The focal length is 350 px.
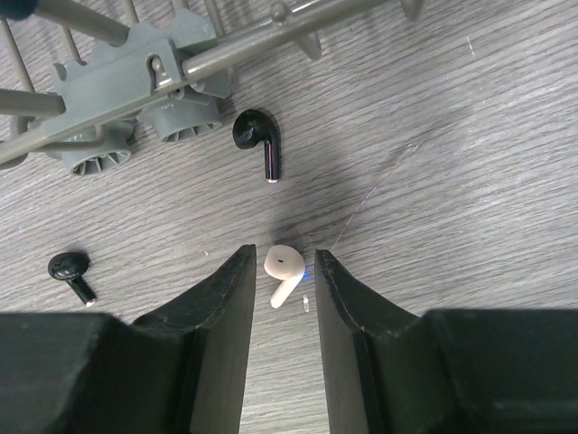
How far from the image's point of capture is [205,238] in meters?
0.173

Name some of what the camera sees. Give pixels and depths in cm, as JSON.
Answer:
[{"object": "white bud", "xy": [283, 265], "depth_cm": 15.6}]

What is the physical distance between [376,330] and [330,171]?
94 mm

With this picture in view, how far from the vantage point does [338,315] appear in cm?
8.0

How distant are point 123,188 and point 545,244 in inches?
7.53

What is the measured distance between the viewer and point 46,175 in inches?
7.29

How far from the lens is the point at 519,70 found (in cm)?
12.9

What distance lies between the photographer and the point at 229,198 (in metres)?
0.165

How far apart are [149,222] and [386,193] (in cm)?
11.6

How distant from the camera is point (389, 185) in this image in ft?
0.486

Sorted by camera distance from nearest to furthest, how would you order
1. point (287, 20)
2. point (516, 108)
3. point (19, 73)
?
point (287, 20)
point (516, 108)
point (19, 73)

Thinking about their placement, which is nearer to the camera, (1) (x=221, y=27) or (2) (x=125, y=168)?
(1) (x=221, y=27)

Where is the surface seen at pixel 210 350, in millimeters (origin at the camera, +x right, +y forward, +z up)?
(-15, 68, -26)

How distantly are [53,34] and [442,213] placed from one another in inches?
7.75

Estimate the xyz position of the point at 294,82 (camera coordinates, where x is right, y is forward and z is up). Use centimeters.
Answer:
(0.2, 14.8, 5.6)

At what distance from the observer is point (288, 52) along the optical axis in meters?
0.146

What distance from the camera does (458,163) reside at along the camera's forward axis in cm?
14.0

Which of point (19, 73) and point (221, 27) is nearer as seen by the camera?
point (221, 27)
